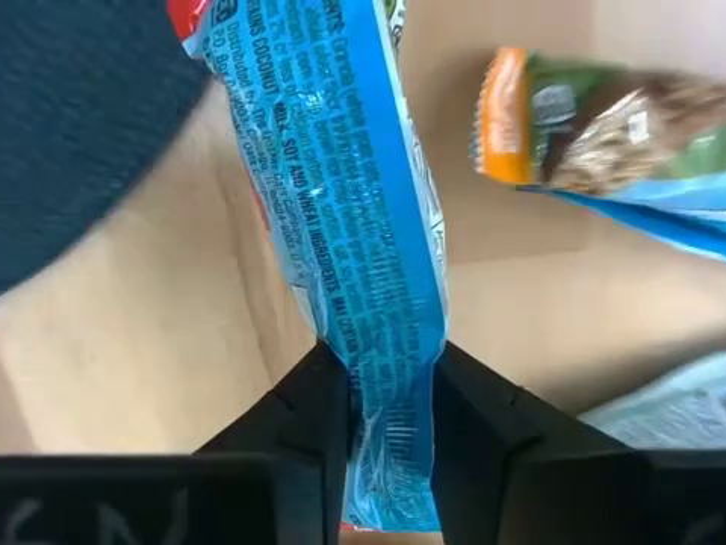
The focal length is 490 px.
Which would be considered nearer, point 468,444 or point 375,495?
point 468,444

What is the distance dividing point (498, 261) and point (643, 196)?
0.039 metres

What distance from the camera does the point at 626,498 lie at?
42 mm

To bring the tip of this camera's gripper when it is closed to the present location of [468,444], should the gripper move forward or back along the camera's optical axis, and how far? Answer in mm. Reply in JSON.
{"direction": "back", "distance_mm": 36}

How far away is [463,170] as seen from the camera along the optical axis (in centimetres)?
12.8

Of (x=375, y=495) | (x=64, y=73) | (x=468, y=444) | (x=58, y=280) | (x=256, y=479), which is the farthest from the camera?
(x=58, y=280)

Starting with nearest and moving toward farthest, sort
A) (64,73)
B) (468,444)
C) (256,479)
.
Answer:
(256,479) → (468,444) → (64,73)

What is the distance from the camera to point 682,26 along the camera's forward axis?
117 millimetres

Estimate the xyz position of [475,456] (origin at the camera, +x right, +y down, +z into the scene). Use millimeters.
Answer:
(16, 27, 72)

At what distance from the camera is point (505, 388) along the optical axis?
0.255ft

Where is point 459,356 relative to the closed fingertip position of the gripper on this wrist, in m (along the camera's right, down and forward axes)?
(0.011, -0.003, -0.020)

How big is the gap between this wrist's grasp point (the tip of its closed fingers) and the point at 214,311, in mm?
58

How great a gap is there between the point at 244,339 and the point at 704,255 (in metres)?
0.126

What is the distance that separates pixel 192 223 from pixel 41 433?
0.294 feet

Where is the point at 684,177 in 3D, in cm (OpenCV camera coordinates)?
(6.7, -2.0, 10.5)

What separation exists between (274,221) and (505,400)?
4.6cm

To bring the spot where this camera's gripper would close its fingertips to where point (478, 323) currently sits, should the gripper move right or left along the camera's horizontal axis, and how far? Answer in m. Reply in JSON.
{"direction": "right", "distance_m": 0.027}

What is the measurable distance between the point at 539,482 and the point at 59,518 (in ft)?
0.153

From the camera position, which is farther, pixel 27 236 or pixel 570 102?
pixel 27 236

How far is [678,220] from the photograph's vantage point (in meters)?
0.125

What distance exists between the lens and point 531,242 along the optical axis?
0.134 m

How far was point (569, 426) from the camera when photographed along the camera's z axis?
2.62 inches

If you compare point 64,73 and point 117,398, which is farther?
point 117,398

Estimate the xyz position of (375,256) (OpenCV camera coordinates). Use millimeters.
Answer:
(2, -3, 82)

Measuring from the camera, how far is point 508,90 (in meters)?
0.109

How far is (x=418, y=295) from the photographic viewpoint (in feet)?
0.275

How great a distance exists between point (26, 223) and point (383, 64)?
4.39 inches
